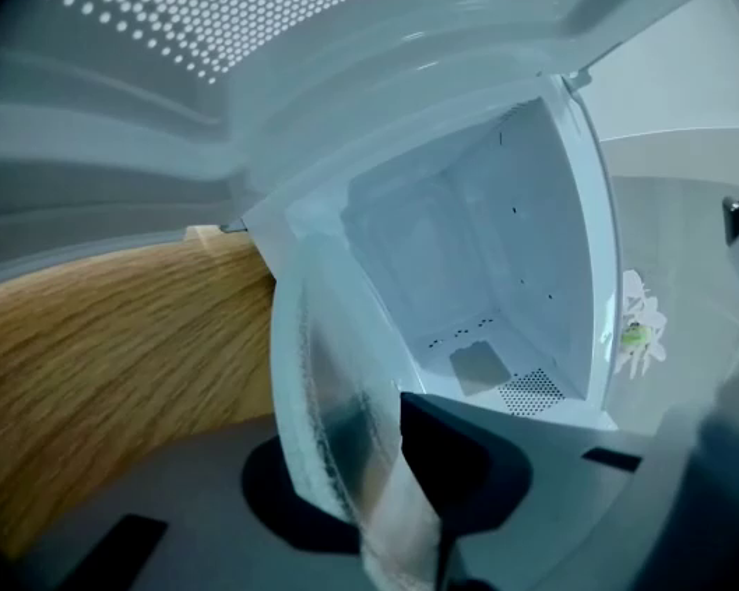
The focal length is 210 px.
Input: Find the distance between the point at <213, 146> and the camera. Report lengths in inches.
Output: 2 in
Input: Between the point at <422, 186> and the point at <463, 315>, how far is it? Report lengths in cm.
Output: 25 cm
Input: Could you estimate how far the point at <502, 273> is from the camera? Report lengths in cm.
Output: 30 cm
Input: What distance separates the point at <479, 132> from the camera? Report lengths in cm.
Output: 14 cm
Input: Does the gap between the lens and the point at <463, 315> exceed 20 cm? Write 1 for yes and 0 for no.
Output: 1
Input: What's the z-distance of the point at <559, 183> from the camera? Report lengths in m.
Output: 0.10 m
